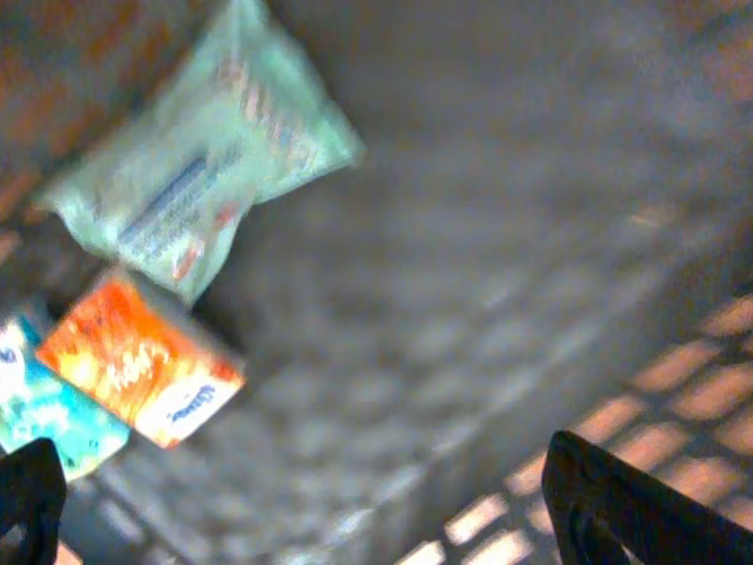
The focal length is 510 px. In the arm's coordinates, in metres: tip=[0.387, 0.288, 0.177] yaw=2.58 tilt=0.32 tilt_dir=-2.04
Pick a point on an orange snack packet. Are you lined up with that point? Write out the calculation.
Orange snack packet: at (157, 377)
Going straight down, the gripper lands at: (314, 313)
Offset right in the image ≈ -0.066 m
Offset up in the image ≈ -0.023 m
Image right, in the arm's axes = (cos(yaw), sin(yaw)) = (cos(2.58), sin(2.58)) = (-0.846, 0.533)
Image up, in the arm's axes = (-sin(yaw), cos(yaw)) = (-0.533, -0.846)
Move = offset right × image right + offset up × image up = -0.066 × (-0.846, 0.533) + (-0.023) × (-0.533, -0.846) = (0.068, -0.016) m
Goal = tip + move = (0.387, 0.288) + (0.068, -0.016) = (0.455, 0.272) m
Distance to move = √(0.068² + (-0.016)²) = 0.070 m
Lined up (within 0.02 m)? 0.070 ≥ 0.02, so no
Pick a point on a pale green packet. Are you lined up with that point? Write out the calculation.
Pale green packet: at (240, 132)
Going straight down, the gripper lands at: (314, 313)
Offset right in the image ≈ -0.028 m
Offset up in the image ≈ 0.077 m
Image right, in the arm's axes = (cos(yaw), sin(yaw)) = (cos(2.58), sin(2.58)) = (-0.846, 0.533)
Image up, in the arm's axes = (-sin(yaw), cos(yaw)) = (-0.533, -0.846)
Move = offset right × image right + offset up × image up = -0.028 × (-0.846, 0.533) + 0.077 × (-0.533, -0.846) = (-0.017, -0.080) m
Goal = tip + move = (0.387, 0.288) + (-0.017, -0.080) = (0.370, 0.208) m
Distance to move = √((-0.017)² + (-0.080)²) = 0.082 m
Lined up (within 0.02 m)? 0.082 ≥ 0.02, so no
